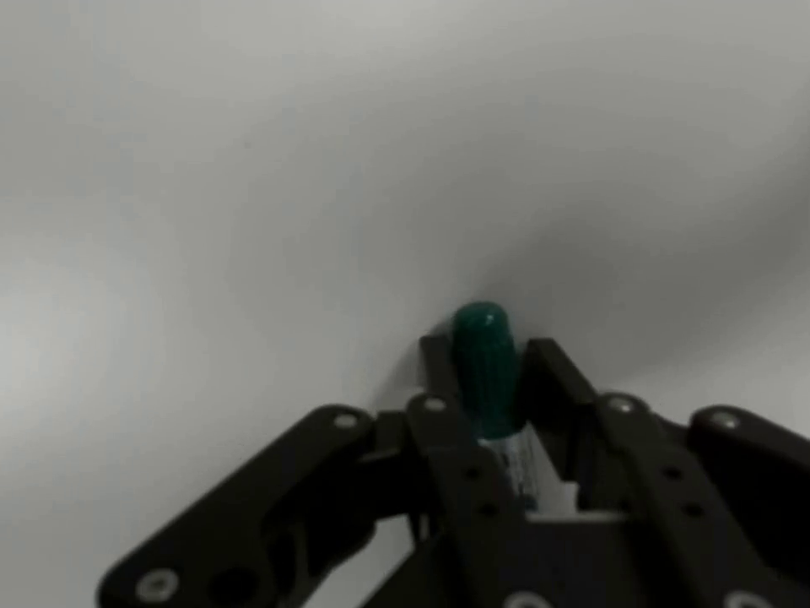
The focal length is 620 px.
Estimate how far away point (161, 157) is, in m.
0.161
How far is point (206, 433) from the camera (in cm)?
18.3
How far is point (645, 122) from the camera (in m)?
0.153
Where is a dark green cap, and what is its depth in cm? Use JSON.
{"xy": [483, 343], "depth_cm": 16.0}
